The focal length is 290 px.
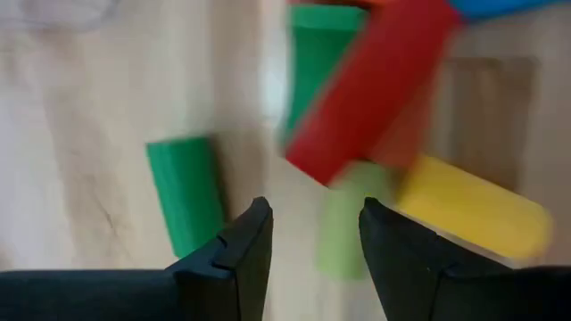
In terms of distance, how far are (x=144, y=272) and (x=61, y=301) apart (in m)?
0.01

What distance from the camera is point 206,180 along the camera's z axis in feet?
0.50

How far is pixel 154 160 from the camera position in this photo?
0.14 metres

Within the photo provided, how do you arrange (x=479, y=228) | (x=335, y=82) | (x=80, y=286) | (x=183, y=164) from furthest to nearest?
1. (x=183, y=164)
2. (x=479, y=228)
3. (x=335, y=82)
4. (x=80, y=286)

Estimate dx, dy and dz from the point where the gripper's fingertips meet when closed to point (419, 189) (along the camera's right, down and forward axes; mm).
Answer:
(48, -8, 17)

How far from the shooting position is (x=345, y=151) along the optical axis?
107mm

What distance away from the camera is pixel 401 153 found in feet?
0.39

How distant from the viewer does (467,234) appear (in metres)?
0.13

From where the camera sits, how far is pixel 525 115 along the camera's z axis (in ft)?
0.45

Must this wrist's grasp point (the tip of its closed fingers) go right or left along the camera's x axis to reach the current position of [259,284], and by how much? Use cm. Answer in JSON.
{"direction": "left", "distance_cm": 1.8}

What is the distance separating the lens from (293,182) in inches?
6.25

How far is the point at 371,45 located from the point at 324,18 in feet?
0.08

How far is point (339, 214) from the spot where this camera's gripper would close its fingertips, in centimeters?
2.7

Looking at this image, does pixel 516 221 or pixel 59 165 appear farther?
pixel 59 165

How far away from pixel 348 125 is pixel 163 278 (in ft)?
0.27

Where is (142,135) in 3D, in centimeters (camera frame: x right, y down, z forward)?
(-8.3, -1.6, 16.4)

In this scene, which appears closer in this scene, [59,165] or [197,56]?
[197,56]

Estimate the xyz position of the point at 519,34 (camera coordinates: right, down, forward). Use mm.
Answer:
(104, -58, 129)

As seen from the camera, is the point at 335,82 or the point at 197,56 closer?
the point at 335,82

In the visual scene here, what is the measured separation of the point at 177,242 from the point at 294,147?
3.38 inches

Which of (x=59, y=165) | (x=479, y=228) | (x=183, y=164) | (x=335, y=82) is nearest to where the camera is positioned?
(x=335, y=82)

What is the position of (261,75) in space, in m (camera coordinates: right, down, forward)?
(-0.014, -0.045, 0.148)

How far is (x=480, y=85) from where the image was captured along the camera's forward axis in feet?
0.44

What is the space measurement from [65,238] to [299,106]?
178 mm

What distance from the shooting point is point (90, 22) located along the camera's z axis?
152mm

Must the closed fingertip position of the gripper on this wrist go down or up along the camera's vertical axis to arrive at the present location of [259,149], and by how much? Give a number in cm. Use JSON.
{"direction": "up", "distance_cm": 2.7}

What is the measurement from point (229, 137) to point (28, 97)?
0.403 feet
